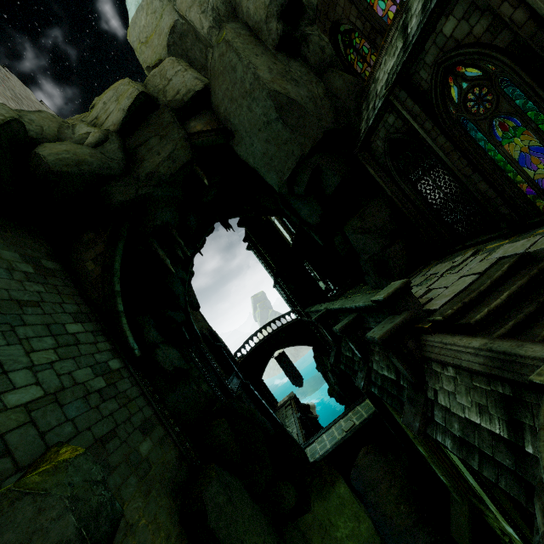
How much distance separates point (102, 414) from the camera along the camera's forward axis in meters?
8.39

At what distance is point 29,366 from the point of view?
7.22 metres

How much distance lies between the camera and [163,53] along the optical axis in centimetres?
1377

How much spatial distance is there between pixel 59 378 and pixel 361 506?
12887mm

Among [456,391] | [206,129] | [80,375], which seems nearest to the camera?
[456,391]

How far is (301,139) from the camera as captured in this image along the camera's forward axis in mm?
11633

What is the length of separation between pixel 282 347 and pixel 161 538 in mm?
23769

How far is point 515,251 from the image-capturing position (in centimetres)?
668

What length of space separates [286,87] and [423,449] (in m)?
15.2

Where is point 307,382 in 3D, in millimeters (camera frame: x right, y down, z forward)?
(9046, 28445, 69750)

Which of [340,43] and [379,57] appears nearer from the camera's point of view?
[379,57]

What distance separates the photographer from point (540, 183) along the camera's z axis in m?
17.8

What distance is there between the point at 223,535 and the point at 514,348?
9762 millimetres

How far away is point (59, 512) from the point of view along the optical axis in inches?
158

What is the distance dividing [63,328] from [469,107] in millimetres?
13947

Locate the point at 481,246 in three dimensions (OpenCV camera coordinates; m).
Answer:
(6.93, -0.83, 8.99)

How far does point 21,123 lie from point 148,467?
12.7 meters

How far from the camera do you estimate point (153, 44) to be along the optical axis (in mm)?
14375

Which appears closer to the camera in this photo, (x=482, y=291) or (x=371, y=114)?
(x=482, y=291)

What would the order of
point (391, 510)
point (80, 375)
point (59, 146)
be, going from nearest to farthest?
point (80, 375), point (59, 146), point (391, 510)

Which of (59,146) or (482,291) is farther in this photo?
(59,146)

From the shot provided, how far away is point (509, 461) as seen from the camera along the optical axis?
14.5ft

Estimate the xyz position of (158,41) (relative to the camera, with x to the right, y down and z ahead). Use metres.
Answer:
(-5.87, -11.94, 14.07)
